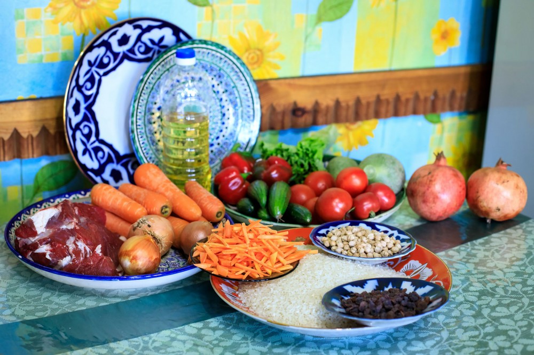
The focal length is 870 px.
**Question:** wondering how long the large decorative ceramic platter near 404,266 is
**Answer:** 1.0 feet

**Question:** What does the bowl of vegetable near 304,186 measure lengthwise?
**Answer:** 1.0 feet

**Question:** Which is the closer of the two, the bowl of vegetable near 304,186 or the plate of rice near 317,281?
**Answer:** The plate of rice

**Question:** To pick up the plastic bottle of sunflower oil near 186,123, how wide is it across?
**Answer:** 0.3 feet

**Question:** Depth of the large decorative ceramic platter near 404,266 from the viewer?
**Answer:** 4.1 feet

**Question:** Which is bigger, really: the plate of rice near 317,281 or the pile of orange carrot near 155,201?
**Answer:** The plate of rice

